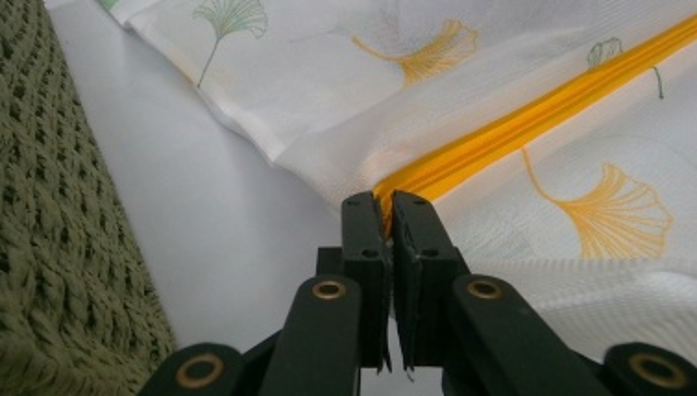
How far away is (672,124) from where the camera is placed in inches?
7.44

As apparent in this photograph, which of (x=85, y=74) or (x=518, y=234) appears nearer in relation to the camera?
(x=518, y=234)

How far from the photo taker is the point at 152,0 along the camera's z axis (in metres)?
0.314

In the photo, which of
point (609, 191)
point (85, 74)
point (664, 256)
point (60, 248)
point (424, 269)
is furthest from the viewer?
point (85, 74)

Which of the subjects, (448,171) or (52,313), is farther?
(448,171)

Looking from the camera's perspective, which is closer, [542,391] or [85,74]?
[542,391]

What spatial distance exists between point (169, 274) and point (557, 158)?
0.579 ft

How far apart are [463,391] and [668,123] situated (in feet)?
0.623

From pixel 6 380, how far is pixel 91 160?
14.9cm

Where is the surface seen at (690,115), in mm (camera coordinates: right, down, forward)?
(162, -39, 192)

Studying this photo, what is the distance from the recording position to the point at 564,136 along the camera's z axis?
0.608 feet

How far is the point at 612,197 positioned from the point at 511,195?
0.041 metres

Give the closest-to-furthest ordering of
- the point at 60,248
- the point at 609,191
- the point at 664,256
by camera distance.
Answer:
the point at 60,248
the point at 664,256
the point at 609,191

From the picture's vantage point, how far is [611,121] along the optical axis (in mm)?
191

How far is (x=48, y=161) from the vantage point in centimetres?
13.6

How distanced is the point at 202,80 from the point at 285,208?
4.36 inches

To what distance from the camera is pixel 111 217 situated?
0.164m

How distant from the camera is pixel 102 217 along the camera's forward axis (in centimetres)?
15.6

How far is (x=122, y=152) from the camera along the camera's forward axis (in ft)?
0.710

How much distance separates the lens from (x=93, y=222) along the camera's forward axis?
0.469 feet

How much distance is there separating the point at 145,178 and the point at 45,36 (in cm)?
14.1

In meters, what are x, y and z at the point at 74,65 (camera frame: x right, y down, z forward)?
(-0.190, -0.092, 0.274)

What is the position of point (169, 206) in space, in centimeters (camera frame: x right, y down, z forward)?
(-8.6, 0.4, 19.1)
